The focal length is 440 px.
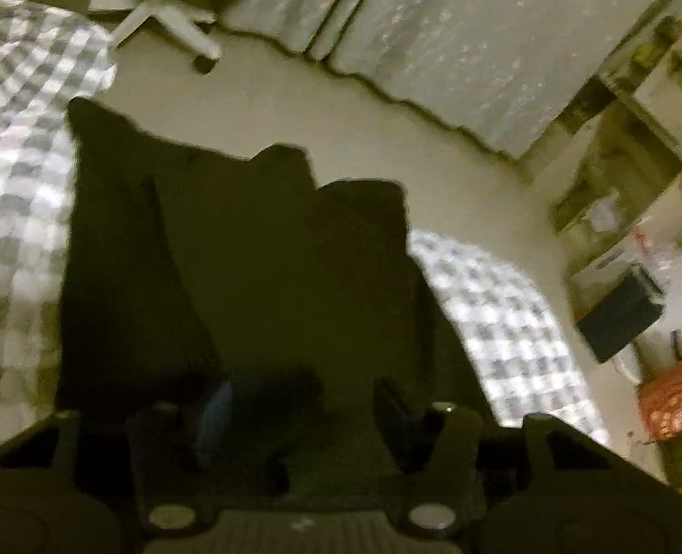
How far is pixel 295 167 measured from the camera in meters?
0.279

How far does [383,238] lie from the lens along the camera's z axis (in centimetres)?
27.2

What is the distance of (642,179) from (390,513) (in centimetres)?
225.8

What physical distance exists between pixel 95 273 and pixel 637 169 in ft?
7.610

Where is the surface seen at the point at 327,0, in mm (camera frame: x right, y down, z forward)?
(-28, -1041, 1446)

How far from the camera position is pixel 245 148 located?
1073 mm

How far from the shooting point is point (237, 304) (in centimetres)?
19.2

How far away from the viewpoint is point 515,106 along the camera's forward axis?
189.1cm

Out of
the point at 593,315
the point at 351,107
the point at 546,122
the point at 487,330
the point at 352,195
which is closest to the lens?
the point at 352,195

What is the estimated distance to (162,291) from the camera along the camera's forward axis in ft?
0.592

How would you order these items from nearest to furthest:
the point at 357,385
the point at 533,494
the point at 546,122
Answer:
the point at 533,494
the point at 357,385
the point at 546,122

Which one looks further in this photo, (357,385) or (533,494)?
(357,385)

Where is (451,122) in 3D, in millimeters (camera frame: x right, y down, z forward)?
(516, -707, 1929)

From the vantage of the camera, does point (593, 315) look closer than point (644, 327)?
No

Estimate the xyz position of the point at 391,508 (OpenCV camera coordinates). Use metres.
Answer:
(0.009, 0.036, 0.063)

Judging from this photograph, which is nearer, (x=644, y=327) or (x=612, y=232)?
(x=644, y=327)

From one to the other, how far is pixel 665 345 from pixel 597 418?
63.84 inches

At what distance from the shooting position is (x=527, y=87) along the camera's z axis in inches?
71.51

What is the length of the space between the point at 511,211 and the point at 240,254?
178.7cm

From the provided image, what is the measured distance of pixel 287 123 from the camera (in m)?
1.256

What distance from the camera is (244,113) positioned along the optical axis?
3.847ft

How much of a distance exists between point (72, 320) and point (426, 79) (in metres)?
1.859

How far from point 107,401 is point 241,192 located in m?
0.138
